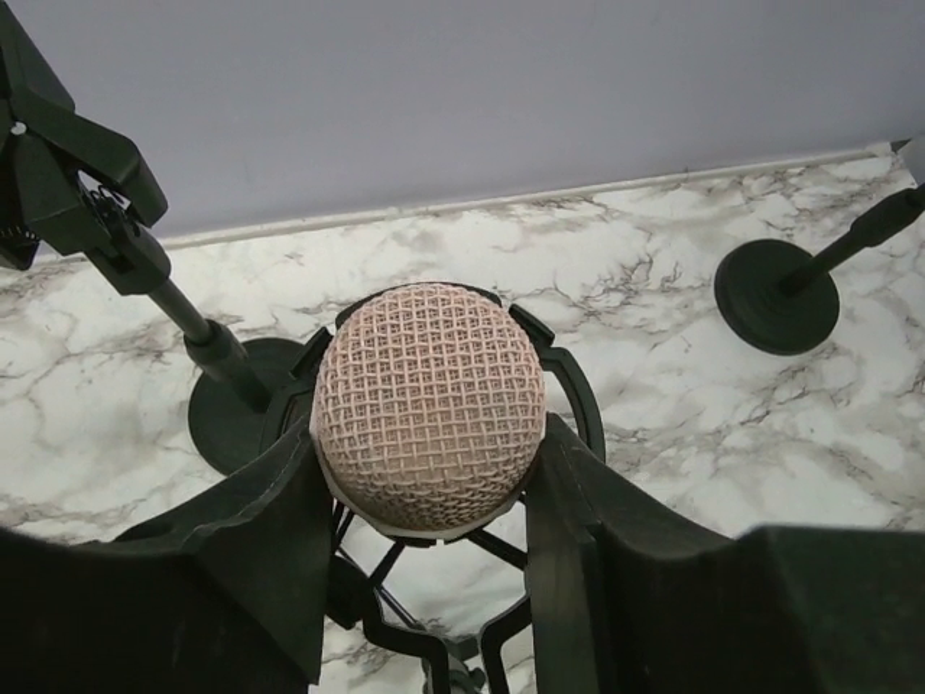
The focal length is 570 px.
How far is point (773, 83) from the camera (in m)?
0.463
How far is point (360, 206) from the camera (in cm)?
49.3
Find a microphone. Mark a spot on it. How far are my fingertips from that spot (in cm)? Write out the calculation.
Where the fingertips would meet: at (442, 425), depth ~ 14.9 cm
Microphone: at (428, 425), depth ~ 11.1 cm
Forward = object depth - fingertip depth = 11.1 - 14.9 = -3.8 cm
Right of the fingertips ~ -0.1 cm
Down from the fingertips ~ -0.5 cm
Straight-line distance = sqrt(forward**2 + right**2 + down**2) = sqrt((-3.8)**2 + (-0.1)**2 + (-0.5)**2) = 3.8 cm
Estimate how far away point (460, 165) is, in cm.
47.1
